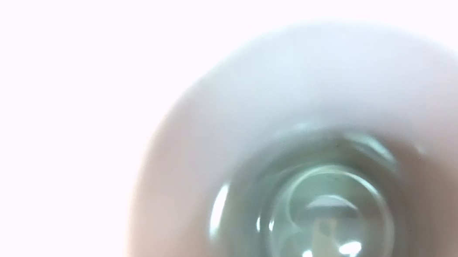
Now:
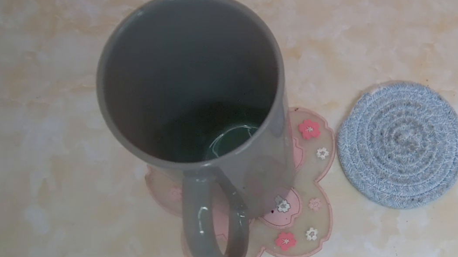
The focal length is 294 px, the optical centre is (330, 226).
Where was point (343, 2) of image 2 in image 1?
out of view
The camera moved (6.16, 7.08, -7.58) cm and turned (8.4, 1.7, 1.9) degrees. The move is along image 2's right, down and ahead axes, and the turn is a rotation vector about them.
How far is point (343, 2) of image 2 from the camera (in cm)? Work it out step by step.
Match in image 1: out of view, so can't triangulate
Depth ≈ 27.3 cm
